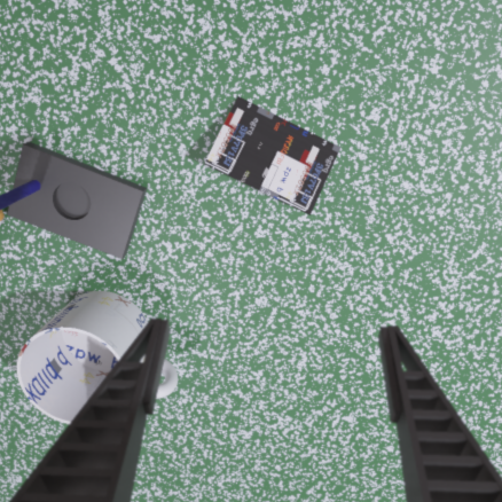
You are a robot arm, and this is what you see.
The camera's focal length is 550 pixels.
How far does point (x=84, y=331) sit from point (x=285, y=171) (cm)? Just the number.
18

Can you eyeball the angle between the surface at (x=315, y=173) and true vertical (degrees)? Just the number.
60

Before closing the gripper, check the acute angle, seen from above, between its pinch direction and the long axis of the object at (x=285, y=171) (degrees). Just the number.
24

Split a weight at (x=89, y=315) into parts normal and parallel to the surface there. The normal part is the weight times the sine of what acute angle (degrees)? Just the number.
2

